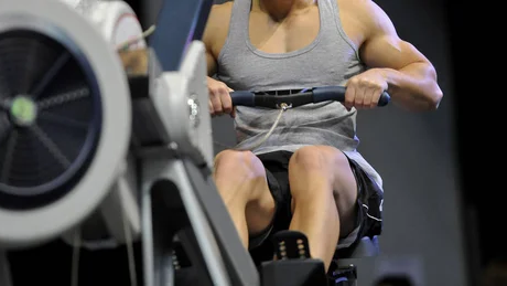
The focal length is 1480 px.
Would the black shorts go between two walls 60 cm apart? (yes/no)
Yes.
length the black handle grip at [295, 97] please
Answer in a sentence.
Judging from the image, the black handle grip at [295, 97] is about 44 cm long.
The black shorts at [284, 200] and the black handle grip at [295, 97]: distance? Answer in a sentence.
A string stretched from the black shorts at [284, 200] to the black handle grip at [295, 97] would measure 32 cm.
